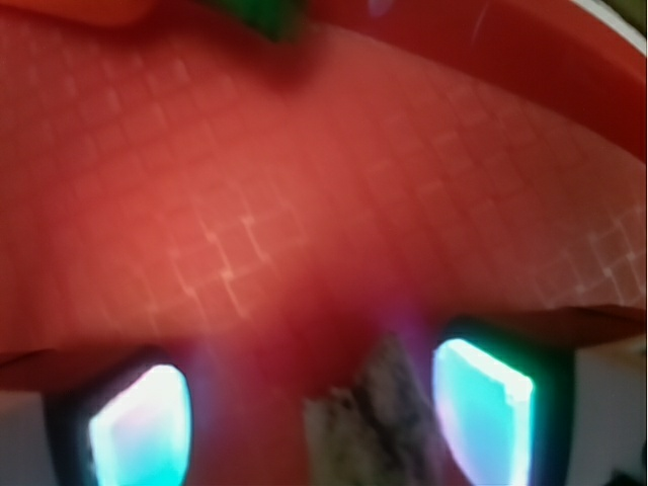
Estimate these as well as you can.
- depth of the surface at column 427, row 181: 3.6 inches
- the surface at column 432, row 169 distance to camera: 3.6 inches
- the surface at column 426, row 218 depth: 3.6 inches
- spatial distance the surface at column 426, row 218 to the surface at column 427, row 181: 0.4 inches
